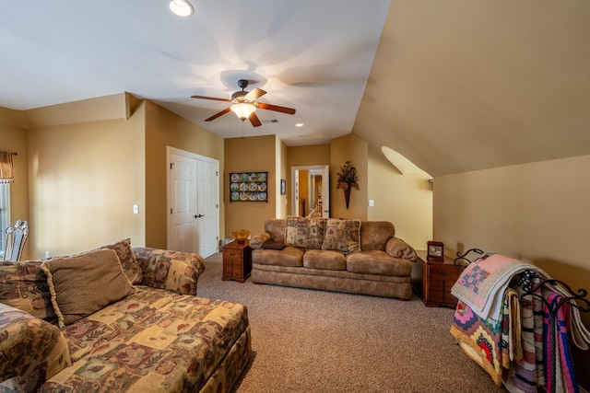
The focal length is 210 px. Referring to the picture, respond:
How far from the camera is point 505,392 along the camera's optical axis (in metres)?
1.44

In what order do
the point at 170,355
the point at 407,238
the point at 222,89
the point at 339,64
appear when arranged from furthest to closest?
1. the point at 407,238
2. the point at 222,89
3. the point at 339,64
4. the point at 170,355

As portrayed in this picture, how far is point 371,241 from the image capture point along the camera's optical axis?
320 centimetres

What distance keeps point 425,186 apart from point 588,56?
388 cm

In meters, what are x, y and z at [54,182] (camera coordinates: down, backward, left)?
(-0.22, -3.41, 3.82)

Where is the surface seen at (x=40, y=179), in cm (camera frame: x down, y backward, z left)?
(-27, -349, 416)

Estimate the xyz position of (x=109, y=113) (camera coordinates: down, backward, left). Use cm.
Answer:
(-119, -307, 266)

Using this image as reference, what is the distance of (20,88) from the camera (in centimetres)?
273

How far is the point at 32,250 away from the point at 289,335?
183 inches

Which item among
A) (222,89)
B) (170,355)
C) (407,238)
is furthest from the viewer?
(407,238)

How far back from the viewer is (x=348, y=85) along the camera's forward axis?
2.67 metres

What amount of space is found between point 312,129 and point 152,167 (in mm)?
3013

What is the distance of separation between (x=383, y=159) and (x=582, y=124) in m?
3.52

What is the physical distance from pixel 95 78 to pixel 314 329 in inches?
146

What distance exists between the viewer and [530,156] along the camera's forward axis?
1.74 m

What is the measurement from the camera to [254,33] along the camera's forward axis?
181cm

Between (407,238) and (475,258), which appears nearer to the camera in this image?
(475,258)

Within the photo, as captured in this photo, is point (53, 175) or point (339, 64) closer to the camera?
point (339, 64)

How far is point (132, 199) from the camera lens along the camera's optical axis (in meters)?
3.06

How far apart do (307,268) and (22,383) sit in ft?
7.92

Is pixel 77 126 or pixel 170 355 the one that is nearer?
pixel 170 355

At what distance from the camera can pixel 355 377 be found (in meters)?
1.56

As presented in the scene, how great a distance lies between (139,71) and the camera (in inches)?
92.9
